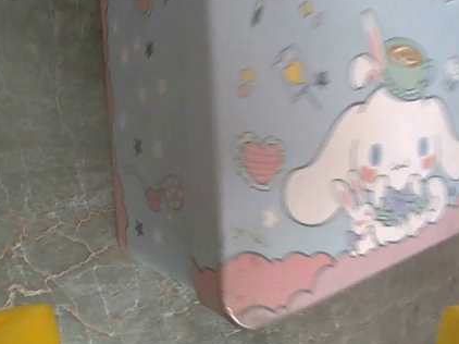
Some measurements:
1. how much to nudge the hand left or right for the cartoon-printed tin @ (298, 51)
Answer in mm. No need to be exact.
right: 15 mm
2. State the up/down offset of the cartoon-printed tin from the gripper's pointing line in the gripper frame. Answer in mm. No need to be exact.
up: 48 mm
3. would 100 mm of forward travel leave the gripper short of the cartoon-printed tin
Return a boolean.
false
